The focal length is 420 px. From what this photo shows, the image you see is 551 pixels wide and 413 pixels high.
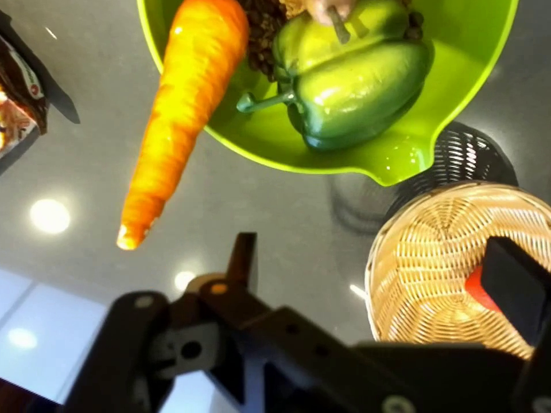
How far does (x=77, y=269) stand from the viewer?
1.422ft

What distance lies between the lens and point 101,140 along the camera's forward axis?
356 millimetres

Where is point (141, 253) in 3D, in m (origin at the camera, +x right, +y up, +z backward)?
(-0.129, -0.046, -0.415)

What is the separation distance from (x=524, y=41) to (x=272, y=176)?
0.212 meters

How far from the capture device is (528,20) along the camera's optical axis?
0.282m

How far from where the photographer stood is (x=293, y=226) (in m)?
0.384

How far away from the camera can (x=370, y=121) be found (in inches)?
9.14

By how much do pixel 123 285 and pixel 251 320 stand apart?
38.0cm

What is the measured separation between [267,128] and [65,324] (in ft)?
1.162

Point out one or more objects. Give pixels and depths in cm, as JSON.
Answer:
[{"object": "orange carrot", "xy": [185, 109], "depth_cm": 20.8}, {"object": "green pepper", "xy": [364, 86], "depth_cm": 21.6}, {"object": "round basket", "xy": [426, 258], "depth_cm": 37.9}, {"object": "green bowl", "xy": [460, 45], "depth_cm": 23.6}]

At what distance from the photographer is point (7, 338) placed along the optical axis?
1.643ft

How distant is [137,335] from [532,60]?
322 mm

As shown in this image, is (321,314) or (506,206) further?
(321,314)

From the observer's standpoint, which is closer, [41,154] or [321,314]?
[41,154]

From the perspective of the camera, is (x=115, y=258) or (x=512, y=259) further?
(x=115, y=258)

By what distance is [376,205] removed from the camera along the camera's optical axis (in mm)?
366

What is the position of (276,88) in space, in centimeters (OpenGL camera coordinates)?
(0.1, 8.4, -30.2)

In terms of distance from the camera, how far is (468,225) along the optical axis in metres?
0.359
